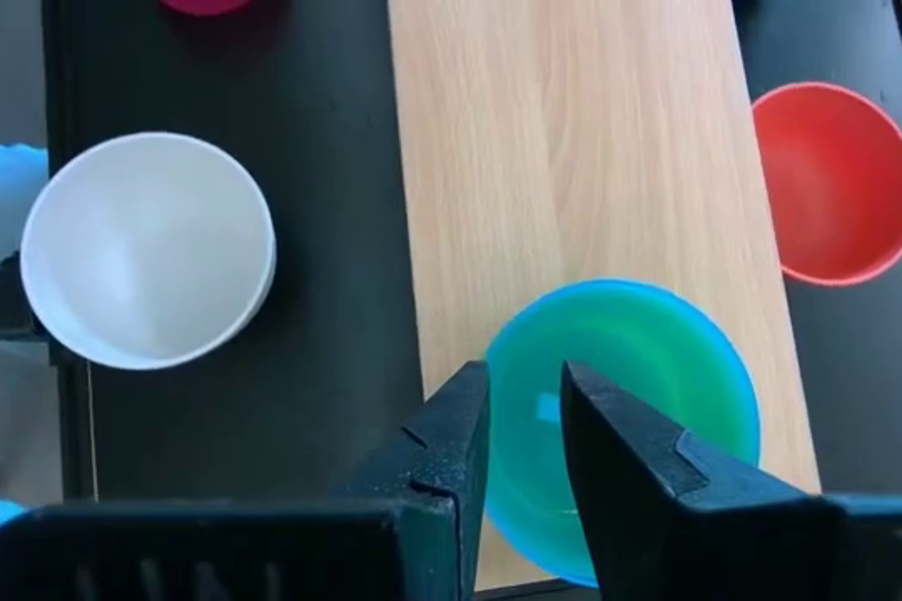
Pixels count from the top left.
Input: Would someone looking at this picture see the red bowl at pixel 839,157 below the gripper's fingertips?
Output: Nope.
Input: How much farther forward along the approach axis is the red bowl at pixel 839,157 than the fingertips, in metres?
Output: I'd say 0.348 m.
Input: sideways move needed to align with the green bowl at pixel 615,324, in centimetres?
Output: Probably 4.5 cm right.
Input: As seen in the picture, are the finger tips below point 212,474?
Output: Nope.
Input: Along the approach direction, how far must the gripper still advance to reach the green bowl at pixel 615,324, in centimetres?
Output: The green bowl at pixel 615,324 is 12.2 cm ahead.
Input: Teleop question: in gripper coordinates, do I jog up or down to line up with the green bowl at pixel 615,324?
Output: Go down.
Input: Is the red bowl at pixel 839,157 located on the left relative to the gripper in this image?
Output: Nope
